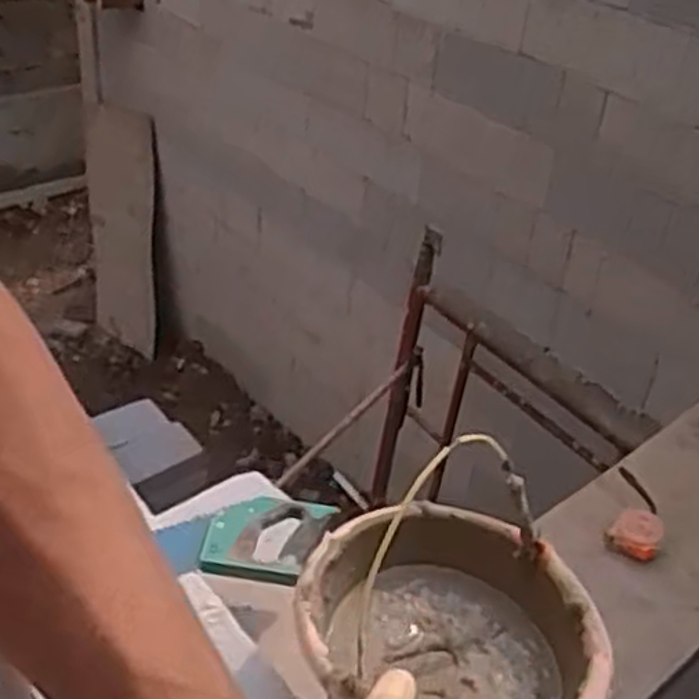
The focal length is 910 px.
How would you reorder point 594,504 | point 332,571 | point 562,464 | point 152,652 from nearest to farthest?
point 152,652, point 332,571, point 594,504, point 562,464

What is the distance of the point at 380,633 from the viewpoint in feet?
3.109

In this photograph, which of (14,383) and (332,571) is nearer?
(14,383)

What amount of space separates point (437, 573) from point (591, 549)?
1.937 feet

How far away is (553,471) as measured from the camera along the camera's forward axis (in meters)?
2.033

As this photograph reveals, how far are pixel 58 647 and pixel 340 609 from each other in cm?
68.5

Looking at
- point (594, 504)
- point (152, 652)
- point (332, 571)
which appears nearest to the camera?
point (152, 652)

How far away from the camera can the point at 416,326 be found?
7.449 ft

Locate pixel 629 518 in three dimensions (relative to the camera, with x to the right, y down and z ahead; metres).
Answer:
(0.459, 0.276, 1.528)

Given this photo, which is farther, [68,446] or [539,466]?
[539,466]

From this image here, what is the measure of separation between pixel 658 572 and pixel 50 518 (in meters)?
1.365

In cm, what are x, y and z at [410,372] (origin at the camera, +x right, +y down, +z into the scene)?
(15.4, 5.5, 229.3)

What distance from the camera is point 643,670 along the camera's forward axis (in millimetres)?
1380

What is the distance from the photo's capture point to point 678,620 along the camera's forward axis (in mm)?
1433

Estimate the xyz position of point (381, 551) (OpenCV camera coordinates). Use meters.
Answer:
(0.034, 0.210, 0.976)

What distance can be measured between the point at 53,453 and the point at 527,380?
177.0 cm

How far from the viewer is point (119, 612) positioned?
29.1 cm

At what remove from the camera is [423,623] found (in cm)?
95.6

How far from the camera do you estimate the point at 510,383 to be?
2070 millimetres

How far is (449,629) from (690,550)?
0.744 m

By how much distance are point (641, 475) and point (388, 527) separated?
2.843ft

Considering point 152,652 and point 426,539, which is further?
point 426,539

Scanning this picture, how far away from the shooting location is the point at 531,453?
6.744 ft
